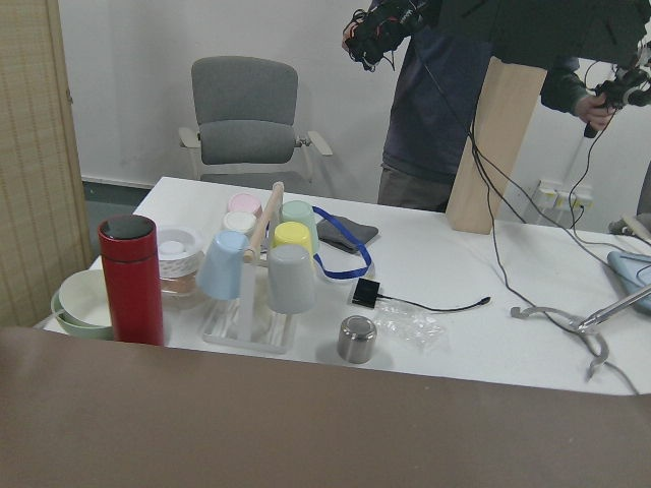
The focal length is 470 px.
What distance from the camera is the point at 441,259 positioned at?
3.390 feet

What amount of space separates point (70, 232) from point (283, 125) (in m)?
0.949

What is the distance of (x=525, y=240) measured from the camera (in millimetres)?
1175

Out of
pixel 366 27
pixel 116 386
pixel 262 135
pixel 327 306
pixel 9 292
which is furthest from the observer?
pixel 262 135

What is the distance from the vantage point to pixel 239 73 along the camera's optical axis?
1.847 m

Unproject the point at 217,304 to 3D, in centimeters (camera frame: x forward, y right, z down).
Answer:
(78.7, -18.1, 9.6)

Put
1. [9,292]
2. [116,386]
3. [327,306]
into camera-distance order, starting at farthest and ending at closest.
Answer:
1. [9,292]
2. [327,306]
3. [116,386]

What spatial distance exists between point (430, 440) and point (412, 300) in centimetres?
40.9

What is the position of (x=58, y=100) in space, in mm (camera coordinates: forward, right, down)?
(1301, -738, -405)

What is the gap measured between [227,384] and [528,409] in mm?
350

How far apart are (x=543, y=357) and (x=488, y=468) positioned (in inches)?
15.08

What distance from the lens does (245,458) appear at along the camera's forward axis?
1.485ft

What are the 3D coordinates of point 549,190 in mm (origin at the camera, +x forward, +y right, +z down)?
(2515, 1190, -299)

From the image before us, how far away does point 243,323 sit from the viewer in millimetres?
703

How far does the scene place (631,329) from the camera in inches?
35.52

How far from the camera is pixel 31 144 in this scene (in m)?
1.231

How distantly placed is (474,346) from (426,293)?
0.152m

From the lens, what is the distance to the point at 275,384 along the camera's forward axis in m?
0.535

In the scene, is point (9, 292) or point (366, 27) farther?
point (9, 292)

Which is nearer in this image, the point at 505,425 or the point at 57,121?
the point at 505,425

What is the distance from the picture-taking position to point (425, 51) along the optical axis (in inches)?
51.39

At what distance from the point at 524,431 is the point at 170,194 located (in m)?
0.890

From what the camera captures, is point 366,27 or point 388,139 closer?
point 366,27
